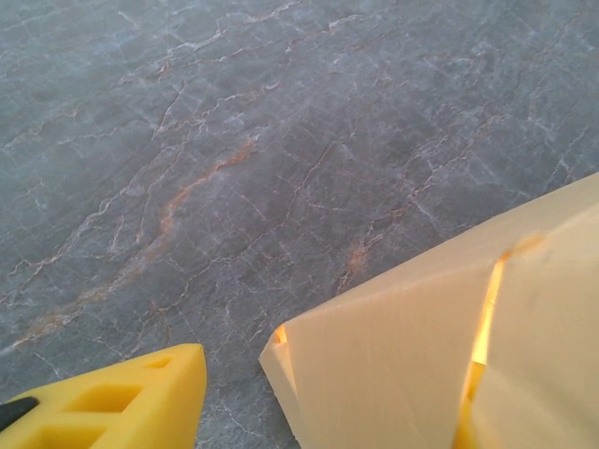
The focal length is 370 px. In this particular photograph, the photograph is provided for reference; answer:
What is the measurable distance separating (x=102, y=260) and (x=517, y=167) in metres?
0.289

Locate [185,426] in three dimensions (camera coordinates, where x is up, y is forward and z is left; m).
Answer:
(-0.044, 0.081, 0.024)

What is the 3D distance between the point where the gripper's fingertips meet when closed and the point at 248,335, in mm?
105

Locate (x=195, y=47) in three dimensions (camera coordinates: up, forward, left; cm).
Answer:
(13.3, 27.3, 7.5)

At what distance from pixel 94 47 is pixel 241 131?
0.402 feet

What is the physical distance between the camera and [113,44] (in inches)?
10.27

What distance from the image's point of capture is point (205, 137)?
0.240m

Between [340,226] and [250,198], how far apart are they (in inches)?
2.29

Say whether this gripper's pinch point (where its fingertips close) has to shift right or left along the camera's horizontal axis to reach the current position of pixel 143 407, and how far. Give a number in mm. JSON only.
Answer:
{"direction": "left", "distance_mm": 27}

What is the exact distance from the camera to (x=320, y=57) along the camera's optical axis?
29.1cm

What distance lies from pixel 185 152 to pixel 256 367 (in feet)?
0.447

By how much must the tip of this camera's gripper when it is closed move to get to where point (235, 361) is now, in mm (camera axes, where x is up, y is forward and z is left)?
(-34, 92, 31)

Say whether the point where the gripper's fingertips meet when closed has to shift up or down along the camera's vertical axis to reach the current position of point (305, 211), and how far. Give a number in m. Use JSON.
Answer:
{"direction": "up", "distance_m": 0.043}

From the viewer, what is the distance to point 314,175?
0.794ft

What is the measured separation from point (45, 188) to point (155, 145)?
0.066m

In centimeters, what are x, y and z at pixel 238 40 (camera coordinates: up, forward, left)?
(14.3, 28.4, 4.4)

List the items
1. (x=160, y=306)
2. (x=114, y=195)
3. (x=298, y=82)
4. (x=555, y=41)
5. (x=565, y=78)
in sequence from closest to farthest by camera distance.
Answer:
(x=160, y=306) → (x=114, y=195) → (x=298, y=82) → (x=565, y=78) → (x=555, y=41)

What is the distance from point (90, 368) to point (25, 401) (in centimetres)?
12.7

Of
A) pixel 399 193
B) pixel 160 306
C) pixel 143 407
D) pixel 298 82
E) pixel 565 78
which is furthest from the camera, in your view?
pixel 565 78

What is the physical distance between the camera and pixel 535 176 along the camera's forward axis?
0.276 m

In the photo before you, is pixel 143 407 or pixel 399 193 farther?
pixel 399 193

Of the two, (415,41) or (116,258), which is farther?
(415,41)

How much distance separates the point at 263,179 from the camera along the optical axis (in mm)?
234

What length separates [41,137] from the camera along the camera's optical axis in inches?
8.67

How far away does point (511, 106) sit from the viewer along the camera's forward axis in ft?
1.001

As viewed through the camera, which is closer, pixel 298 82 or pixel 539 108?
pixel 298 82

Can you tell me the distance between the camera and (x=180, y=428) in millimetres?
77
